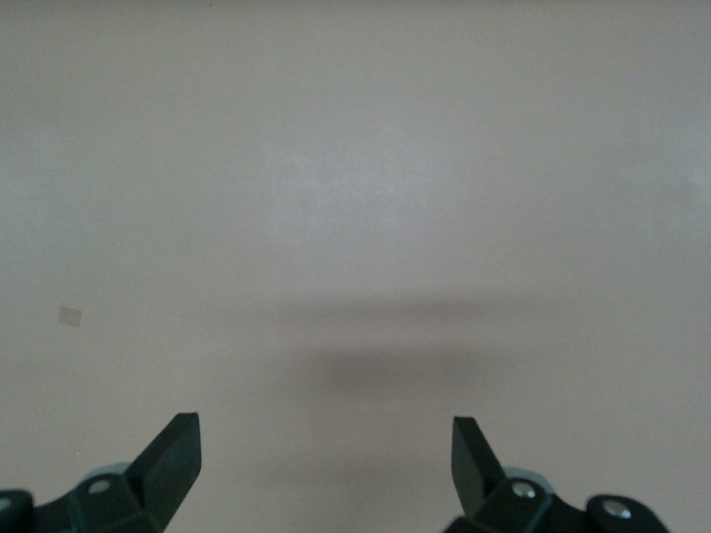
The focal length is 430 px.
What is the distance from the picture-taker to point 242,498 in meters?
0.59

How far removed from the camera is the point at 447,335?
0.57 m

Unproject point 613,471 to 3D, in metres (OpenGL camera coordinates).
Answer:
(0.345, -0.275, -0.575)

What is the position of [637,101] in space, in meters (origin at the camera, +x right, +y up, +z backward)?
(0.352, 0.211, -0.537)

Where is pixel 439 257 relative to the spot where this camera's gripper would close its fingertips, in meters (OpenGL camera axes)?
(0.116, 0.074, -0.395)

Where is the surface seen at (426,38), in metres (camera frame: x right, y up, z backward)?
(0.085, 0.290, -0.538)

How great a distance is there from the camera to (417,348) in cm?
56.8

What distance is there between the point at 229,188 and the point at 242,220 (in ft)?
0.15

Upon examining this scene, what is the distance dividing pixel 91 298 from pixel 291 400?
0.30 metres

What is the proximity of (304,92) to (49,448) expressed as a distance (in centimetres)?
59.7

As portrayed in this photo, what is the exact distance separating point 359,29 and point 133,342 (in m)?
0.51

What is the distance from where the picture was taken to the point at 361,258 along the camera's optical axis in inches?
22.08

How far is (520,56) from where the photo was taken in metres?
0.54

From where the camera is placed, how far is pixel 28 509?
0.10 meters

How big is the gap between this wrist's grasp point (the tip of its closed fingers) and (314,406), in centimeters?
43.5

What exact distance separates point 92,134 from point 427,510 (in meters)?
0.67

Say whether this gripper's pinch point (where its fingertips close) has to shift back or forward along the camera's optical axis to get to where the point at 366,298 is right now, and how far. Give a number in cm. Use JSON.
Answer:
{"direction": "forward", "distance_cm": 40.1}

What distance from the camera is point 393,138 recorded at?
0.55 metres

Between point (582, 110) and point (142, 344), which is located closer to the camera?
point (582, 110)

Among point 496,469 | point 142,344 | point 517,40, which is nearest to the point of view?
point 496,469

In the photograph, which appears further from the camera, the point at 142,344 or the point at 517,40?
the point at 142,344

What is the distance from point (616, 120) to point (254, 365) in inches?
22.23

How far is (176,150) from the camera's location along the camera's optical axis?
0.56 metres

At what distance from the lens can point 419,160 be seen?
0.55 meters

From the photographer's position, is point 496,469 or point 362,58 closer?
point 496,469

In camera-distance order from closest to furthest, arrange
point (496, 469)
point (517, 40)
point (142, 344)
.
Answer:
point (496, 469)
point (517, 40)
point (142, 344)

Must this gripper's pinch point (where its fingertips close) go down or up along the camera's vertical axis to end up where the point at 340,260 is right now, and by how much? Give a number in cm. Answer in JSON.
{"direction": "up", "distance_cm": 7.0}
